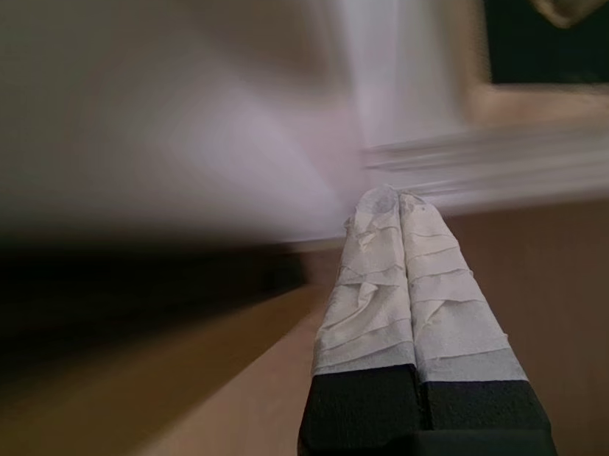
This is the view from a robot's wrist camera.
What's the depth to the point at 558,399, in centimetres? Answer in a sentence. -> The depth is 74.0 centimeters.
Work out how far the point at 490,165 is from the camera's viewpoint. Answer in centimetres. Tell me briefly. -> Maybe 71.5 centimeters.
Would the point at 311,259 be more than 160 centimeters from the camera in this shot? Reply YES or NO. -> NO
What's the z-distance of the point at 416,23 from the camera, in centimetres? Tell me briefly. -> 74.9 centimeters.
From this vantage point, how far off is the point at 461,209, in centimetres? Tell me briefly. -> Estimated at 78.3 centimeters.
distance camera the point at 490,223
Answer in centimetres. Tell me briefly. -> Roughly 77.6 centimeters from the viewpoint.
In this picture, how far from the camera is the point at 263,385, in centimetres? Answer in a sentence. -> It's roughly 81.5 centimeters from the lens.
Compute the norm of the vector from the point at 461,209 to the point at 490,223. Answer in centimetres. Tell me briefly. -> ~5.2 centimeters
